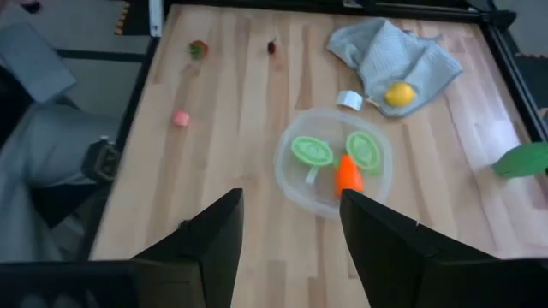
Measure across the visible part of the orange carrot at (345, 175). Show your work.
Actual span: about 3.4 cm
Edge pixels: (336, 175), (360, 175)
Span in the image = 360 - 336 = 24 px
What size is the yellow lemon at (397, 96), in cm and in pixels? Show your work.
Actual span: about 4.9 cm
Edge pixels: (390, 104), (410, 84)
Span in the image = sqrt((410 - 390)^2 + (104 - 84)^2) = 28 px
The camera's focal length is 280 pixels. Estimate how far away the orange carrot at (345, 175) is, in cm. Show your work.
Depth = focal length * actual span / span in the image = 280 * 3.4 / 24 = 39.7 cm
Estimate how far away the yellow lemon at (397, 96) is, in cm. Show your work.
Depth = focal length * actual span / span in the image = 280 * 4.9 / 28 = 49.0 cm
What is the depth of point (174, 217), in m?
0.434
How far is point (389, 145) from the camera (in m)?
0.499
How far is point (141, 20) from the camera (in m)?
0.622
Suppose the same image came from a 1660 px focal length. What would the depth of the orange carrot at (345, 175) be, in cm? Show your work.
Depth = focal length * actual span / span in the image = 1660 * 3.4 / 24 = 235.2 cm
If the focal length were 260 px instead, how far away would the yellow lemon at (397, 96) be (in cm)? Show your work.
Depth = focal length * actual span / span in the image = 260 * 4.9 / 28 = 45.5 cm
